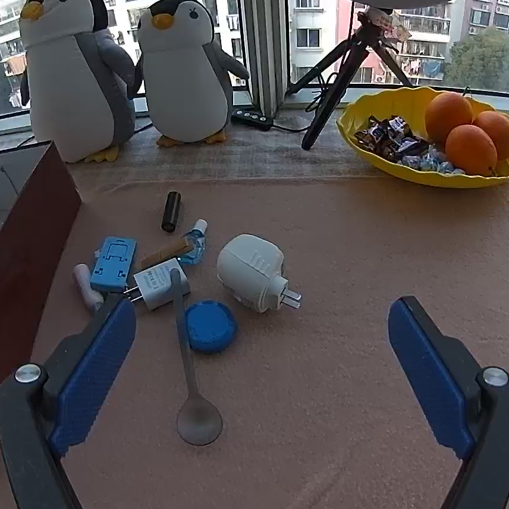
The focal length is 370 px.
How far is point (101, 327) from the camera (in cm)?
9.1
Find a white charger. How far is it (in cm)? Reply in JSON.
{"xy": [250, 263], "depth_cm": 30.6}
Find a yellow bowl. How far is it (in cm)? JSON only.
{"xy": [408, 102], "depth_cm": 52.0}
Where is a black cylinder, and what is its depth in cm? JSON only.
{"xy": [170, 214], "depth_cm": 41.1}
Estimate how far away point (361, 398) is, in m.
0.259
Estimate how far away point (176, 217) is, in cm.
41.5
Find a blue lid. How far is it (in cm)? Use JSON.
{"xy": [210, 325], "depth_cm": 30.6}
